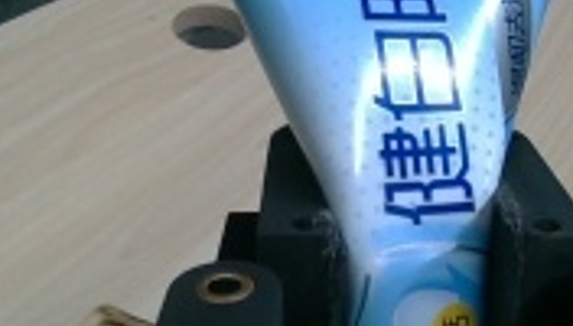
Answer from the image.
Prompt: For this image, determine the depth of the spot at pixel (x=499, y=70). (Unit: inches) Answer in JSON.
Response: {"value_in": 3.4}

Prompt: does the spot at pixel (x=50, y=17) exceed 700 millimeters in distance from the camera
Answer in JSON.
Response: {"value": false}

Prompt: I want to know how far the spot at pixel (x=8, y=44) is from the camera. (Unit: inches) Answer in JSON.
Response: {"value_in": 16.9}

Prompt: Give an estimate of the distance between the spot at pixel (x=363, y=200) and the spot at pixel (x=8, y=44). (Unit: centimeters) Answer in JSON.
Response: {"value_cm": 39.4}

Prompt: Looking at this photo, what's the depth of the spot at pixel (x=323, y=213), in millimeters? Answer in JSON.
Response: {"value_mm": 83}

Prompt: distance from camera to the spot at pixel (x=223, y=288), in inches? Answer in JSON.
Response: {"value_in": 3.0}

